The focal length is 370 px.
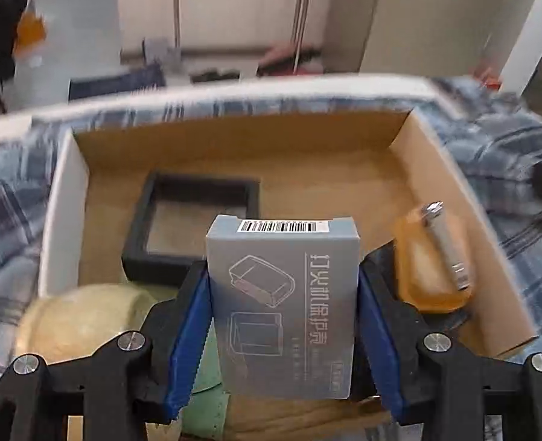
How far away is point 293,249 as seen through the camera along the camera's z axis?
0.353 feet

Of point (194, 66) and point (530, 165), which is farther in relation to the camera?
point (194, 66)

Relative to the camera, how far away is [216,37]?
1.488 m

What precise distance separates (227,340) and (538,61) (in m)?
2.004

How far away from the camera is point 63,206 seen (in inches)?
7.10

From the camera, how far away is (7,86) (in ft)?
4.556

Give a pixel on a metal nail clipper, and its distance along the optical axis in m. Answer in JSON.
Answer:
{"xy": [448, 251], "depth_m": 0.180}

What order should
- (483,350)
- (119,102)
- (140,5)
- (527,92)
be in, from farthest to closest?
(527,92) > (140,5) > (119,102) > (483,350)

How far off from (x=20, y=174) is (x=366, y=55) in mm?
1229

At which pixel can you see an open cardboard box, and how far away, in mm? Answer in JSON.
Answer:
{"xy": [466, 190], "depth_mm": 211}

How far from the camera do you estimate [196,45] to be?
1.510 m

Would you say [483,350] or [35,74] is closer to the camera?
[483,350]

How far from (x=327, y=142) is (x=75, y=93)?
4.789ft

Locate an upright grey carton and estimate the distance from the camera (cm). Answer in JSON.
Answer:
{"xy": [282, 311], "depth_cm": 10.9}

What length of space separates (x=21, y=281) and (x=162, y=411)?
0.566 feet

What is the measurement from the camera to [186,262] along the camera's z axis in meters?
0.176

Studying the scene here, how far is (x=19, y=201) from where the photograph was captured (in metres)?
0.207

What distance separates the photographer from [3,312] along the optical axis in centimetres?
17.3

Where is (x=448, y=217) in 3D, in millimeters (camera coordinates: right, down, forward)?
(105, 0, 203)

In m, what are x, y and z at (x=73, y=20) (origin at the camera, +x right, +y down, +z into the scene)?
(-1.230, -1.169, 1.786)

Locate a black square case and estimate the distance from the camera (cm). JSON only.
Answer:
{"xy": [197, 217], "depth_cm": 21.5}
